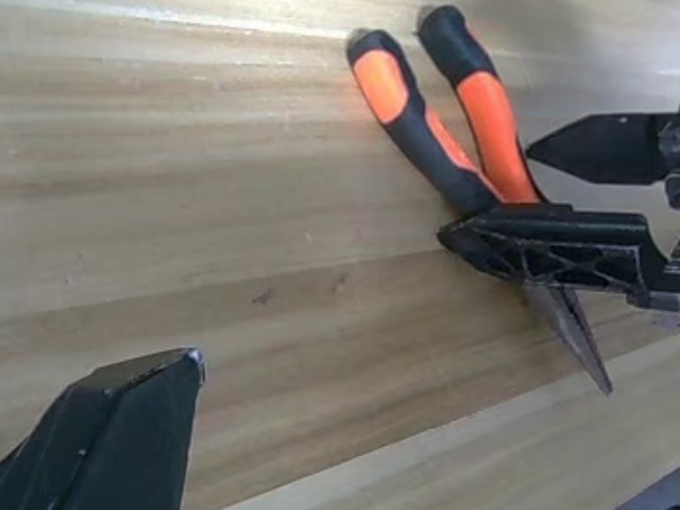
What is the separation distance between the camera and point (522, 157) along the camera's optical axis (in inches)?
11.34

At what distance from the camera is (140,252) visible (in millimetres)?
202

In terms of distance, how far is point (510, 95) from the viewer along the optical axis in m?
0.317

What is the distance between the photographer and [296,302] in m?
0.224

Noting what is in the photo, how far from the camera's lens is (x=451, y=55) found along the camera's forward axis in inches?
11.34

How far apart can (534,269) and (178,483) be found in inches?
6.72

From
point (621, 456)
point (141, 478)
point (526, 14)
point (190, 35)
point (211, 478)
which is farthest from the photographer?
point (526, 14)

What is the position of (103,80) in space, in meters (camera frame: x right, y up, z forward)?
(-0.063, 0.046, 0.212)

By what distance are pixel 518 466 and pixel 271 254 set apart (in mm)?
113

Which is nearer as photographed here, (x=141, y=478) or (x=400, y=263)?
(x=141, y=478)

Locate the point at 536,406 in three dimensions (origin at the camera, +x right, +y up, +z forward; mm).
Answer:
(71, -55, 268)

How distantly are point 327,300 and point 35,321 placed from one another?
0.083m

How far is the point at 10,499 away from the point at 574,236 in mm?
192

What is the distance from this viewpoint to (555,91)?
337 millimetres

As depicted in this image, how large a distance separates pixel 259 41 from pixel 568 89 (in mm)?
160

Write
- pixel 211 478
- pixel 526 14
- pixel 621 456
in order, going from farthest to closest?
pixel 526 14
pixel 621 456
pixel 211 478

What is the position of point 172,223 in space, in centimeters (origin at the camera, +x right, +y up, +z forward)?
(-4.5, 0.8, 21.0)

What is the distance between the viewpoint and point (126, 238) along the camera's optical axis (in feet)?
0.660

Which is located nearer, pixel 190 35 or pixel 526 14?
pixel 190 35

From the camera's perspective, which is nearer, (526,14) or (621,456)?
(621,456)

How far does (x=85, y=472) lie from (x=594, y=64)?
34.5 centimetres

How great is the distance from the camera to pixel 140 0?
0.226 meters

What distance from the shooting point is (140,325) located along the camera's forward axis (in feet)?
0.642
